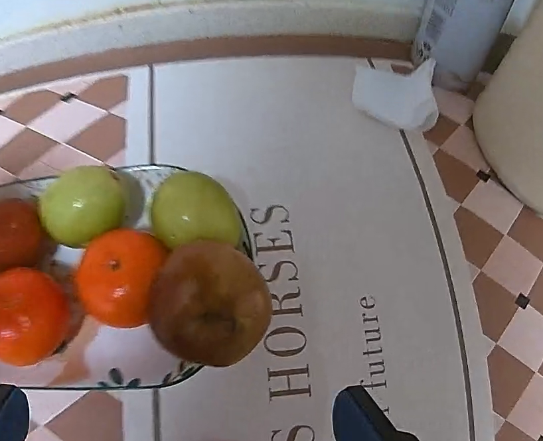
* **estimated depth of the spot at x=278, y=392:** 25.5 cm
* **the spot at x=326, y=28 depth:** 42.3 cm
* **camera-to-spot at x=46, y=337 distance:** 21.3 cm
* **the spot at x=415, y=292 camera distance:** 29.9 cm
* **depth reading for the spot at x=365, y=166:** 34.8 cm
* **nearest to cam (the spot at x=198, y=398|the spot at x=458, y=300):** the spot at x=198, y=398
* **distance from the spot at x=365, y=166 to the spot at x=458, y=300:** 13.5 cm
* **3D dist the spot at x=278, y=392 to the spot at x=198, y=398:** 5.3 cm
